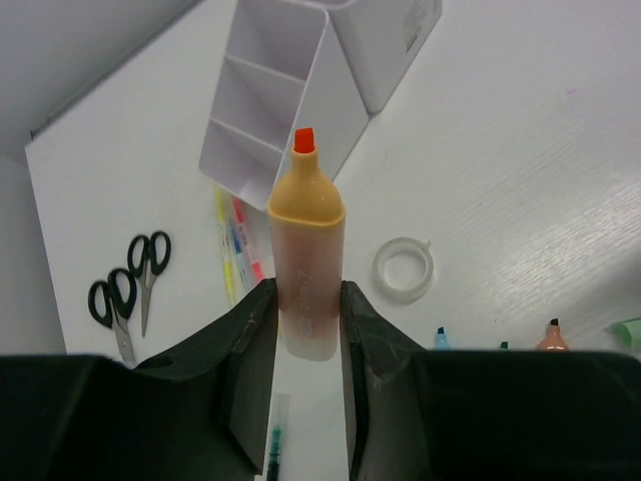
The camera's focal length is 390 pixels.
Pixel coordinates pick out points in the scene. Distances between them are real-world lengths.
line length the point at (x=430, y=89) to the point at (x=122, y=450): 40.2 centimetres.
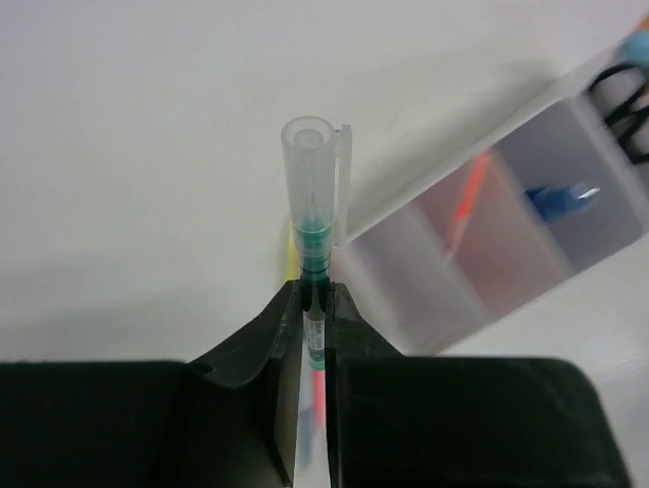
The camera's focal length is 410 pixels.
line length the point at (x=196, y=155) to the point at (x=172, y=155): 1.7 centimetres.
